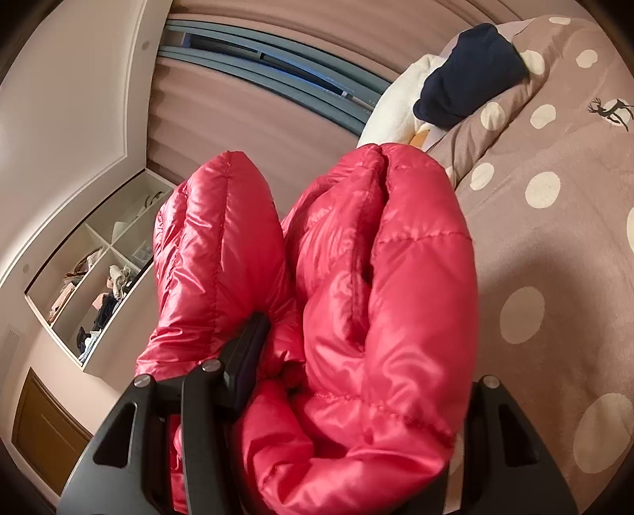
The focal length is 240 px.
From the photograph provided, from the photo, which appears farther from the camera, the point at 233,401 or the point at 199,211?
the point at 199,211

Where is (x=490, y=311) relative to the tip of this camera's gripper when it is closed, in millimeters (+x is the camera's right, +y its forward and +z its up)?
(213, 112, -29)

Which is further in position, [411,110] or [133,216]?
[133,216]

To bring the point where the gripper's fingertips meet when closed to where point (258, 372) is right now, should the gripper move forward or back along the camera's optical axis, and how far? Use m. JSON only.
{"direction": "back", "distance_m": 0.043}

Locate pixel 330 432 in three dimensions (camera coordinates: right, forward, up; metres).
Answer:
(0.004, 0.065, -0.057)

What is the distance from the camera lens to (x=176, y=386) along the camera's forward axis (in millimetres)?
69

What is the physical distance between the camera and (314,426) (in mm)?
69

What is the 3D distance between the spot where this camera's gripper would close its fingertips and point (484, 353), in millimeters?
223

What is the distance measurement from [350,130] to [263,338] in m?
1.34

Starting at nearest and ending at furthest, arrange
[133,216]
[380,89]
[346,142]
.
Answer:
[380,89] < [346,142] < [133,216]

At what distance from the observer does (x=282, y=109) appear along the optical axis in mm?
1203

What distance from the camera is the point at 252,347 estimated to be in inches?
3.40

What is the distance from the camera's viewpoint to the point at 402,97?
560 millimetres

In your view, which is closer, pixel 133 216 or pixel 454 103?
pixel 454 103

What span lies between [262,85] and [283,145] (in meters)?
0.41

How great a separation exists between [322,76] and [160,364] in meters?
1.37

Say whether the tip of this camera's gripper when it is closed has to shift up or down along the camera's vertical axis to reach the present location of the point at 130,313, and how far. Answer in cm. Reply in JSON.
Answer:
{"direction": "down", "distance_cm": 31.8}

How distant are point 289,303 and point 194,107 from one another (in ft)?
5.87

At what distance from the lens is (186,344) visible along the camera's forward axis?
0.286ft

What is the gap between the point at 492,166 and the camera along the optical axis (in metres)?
0.34

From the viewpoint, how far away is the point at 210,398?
0.06 m

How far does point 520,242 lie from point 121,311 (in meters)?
1.74

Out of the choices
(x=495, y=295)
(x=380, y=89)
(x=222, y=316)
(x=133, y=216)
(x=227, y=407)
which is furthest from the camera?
(x=133, y=216)

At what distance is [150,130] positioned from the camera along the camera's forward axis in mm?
1465

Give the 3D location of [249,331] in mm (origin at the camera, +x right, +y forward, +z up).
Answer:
(-27, 93, -29)

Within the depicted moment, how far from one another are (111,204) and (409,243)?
85.99 inches

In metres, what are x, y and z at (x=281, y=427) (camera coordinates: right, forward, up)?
(-0.012, 0.063, -0.053)
